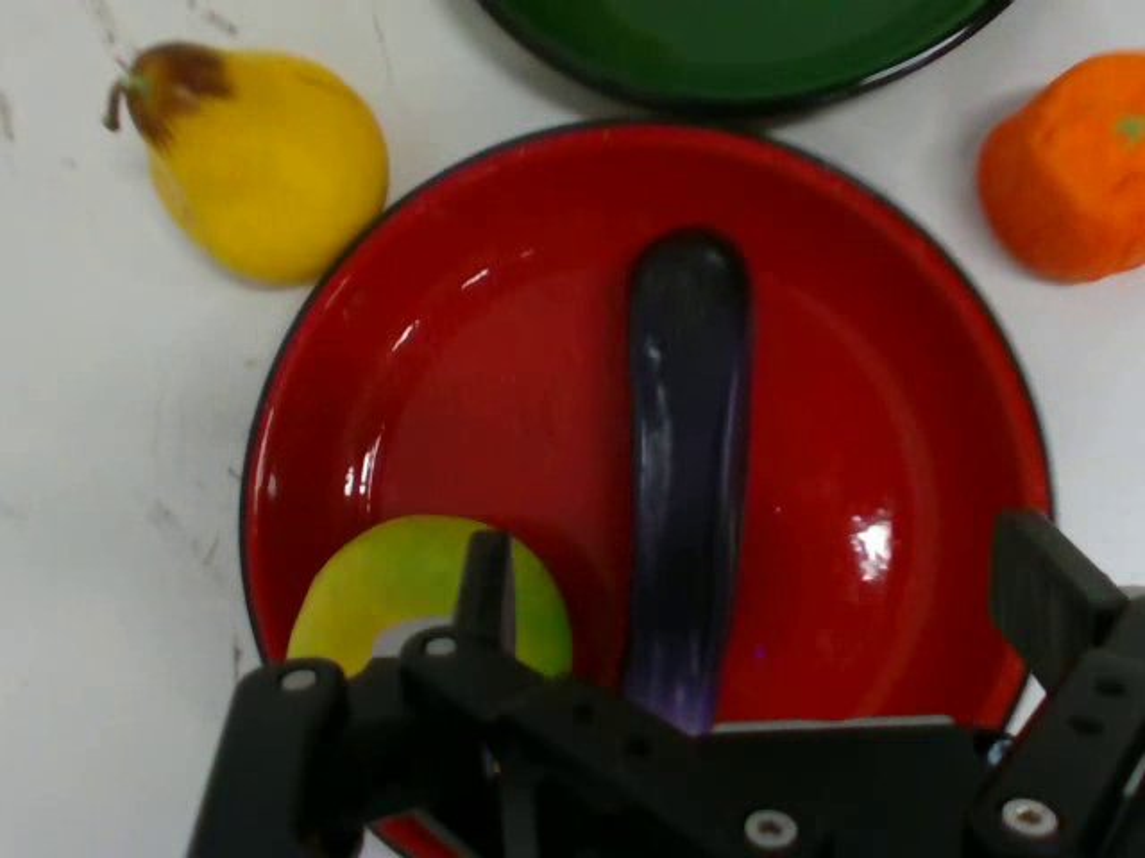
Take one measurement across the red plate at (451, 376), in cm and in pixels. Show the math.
Real span ~ 22.4 cm
Opposite edges: (276, 366), (1047, 469)
Span in pixels = sqrt((1047 - 276)**2 + (469 - 366)**2) = 778 px
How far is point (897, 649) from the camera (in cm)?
32.5
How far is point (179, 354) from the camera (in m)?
0.37
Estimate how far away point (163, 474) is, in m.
0.37
